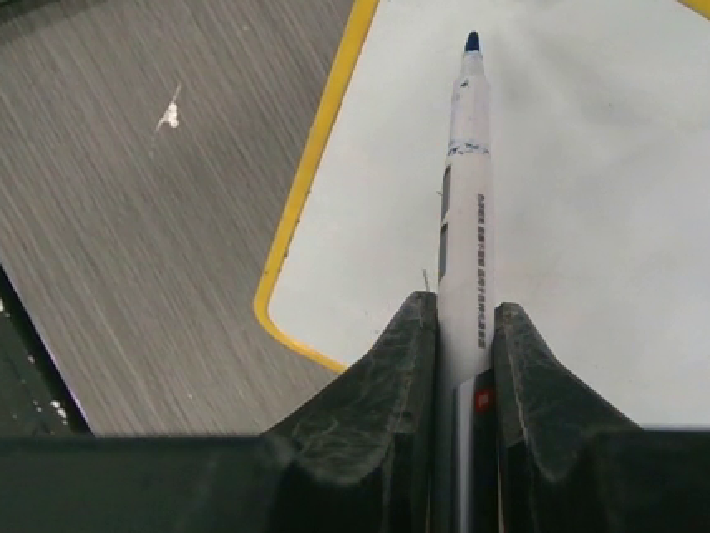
Question: Find the distance between pixel (306, 55) and the camera. Give it in centimetres. Just the number.
Answer: 34.1

Question: Could you tell me how far apart pixel (198, 213) and pixel (234, 274) really are? Give it in centimetres. Just the number.
Answer: 3.3

Question: What depth would a depth sensor at the camera report for pixel (34, 399)? Give it in centimetres. Just the number.
Answer: 35.9

Question: How far away from the viewer does pixel (493, 82) sit? Give it in centimetres. Just the number.
Answer: 19.2

Question: Distance of pixel (234, 274) from the lens? Give it in centimetres. Just the number.
Answer: 34.9

